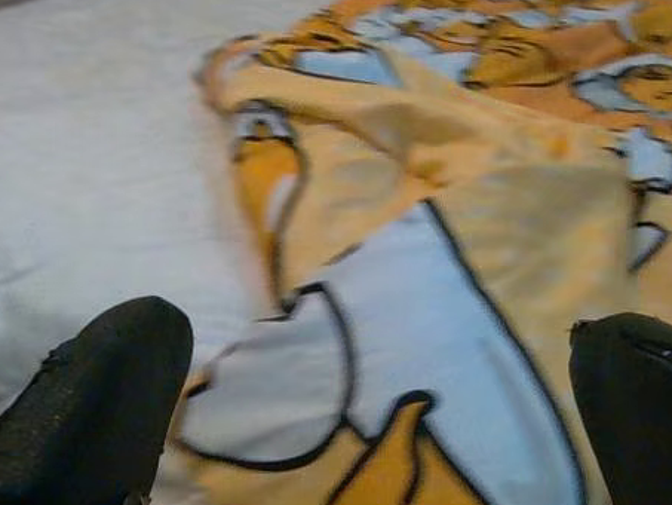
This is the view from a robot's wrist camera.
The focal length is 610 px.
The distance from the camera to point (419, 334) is 294 millimeters.
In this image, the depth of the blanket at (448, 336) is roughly 292 millimeters.
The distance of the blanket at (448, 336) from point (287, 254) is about 125 millimeters.
